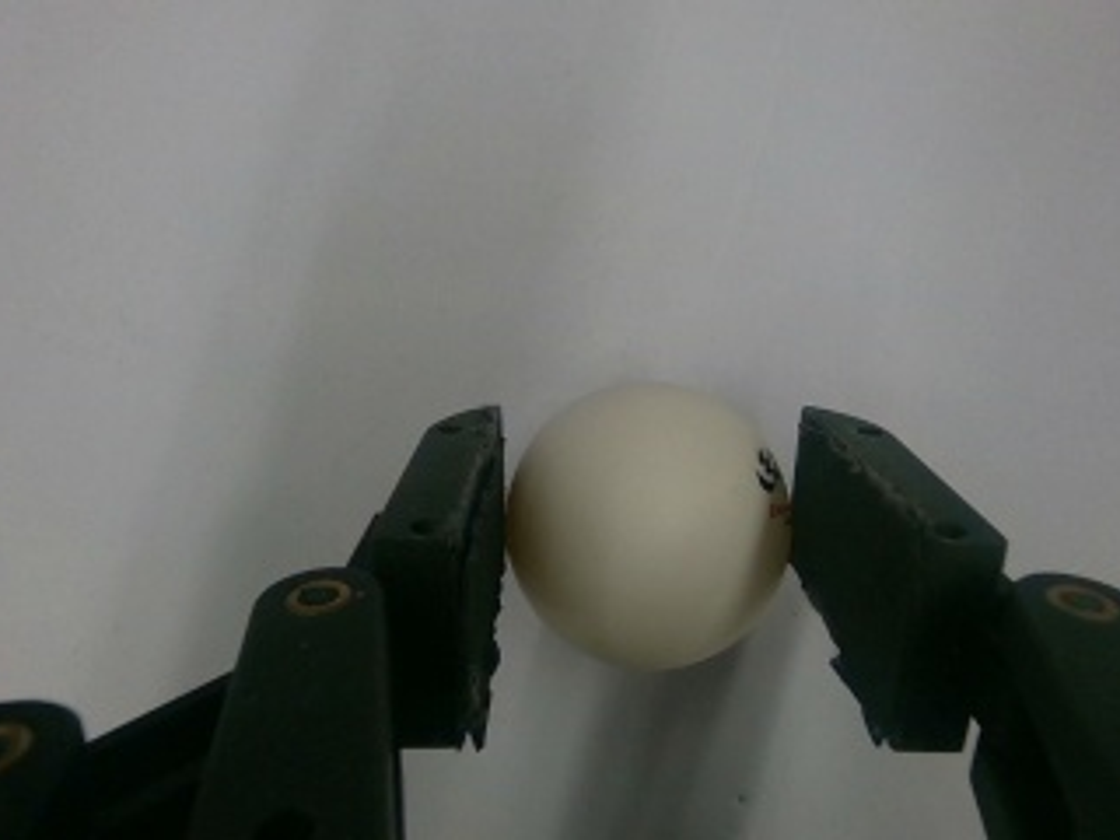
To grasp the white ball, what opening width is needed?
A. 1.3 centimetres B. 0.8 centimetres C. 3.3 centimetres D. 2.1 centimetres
C.
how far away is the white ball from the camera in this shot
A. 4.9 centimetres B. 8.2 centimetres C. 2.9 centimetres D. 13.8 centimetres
B.
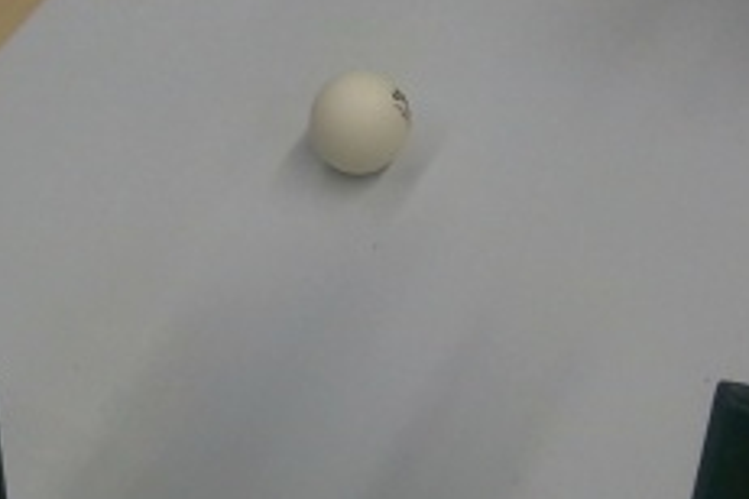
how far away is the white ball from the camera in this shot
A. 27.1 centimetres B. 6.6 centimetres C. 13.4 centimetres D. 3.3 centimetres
A.
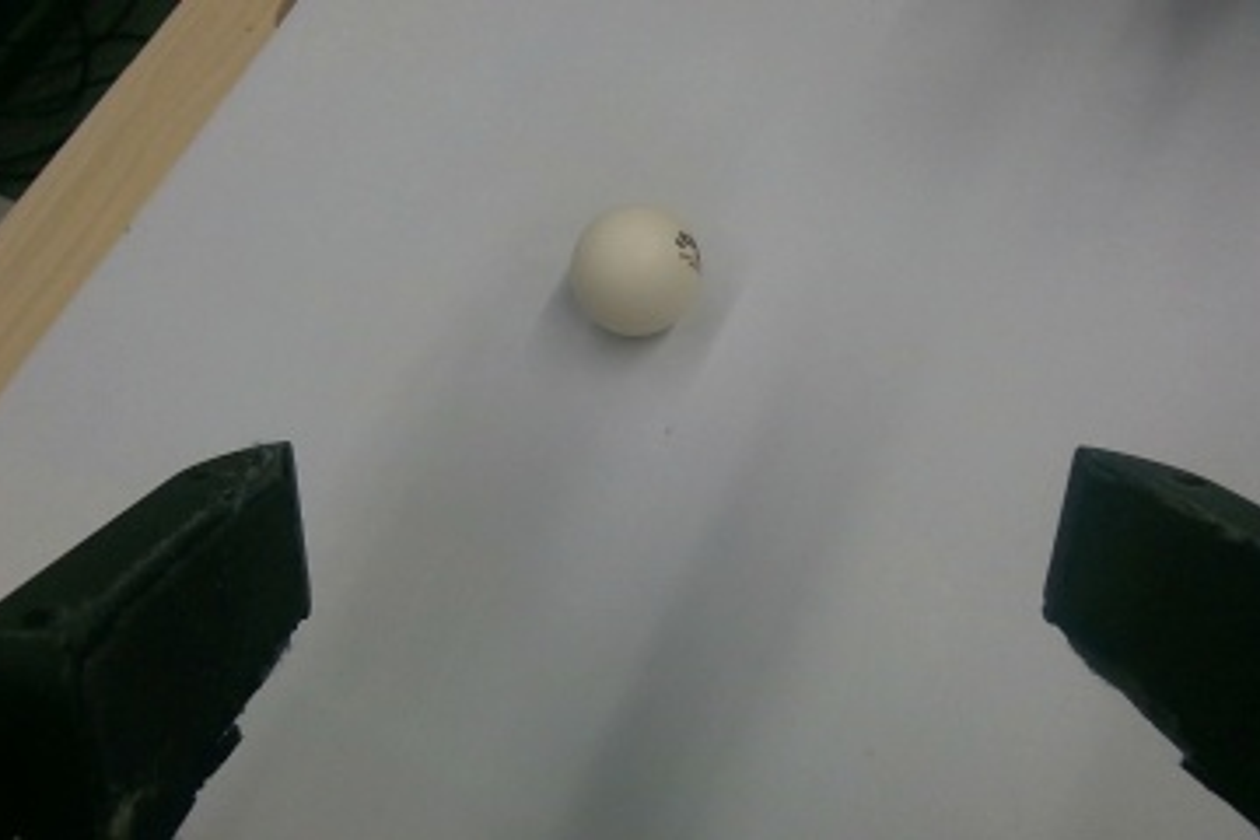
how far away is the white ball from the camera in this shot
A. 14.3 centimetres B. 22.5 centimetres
B.
